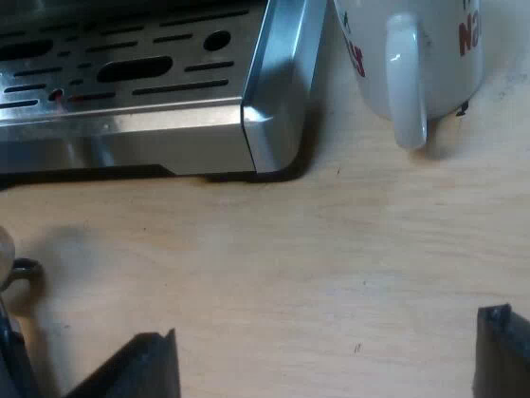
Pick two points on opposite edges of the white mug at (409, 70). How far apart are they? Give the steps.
Physical size ≈ 7.9 cm
Opposite edges: (356, 70), (483, 70)
Apparent size = 483 - 356 = 127 px
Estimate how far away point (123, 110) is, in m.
0.365
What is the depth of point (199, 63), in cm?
36.7
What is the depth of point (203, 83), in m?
0.356
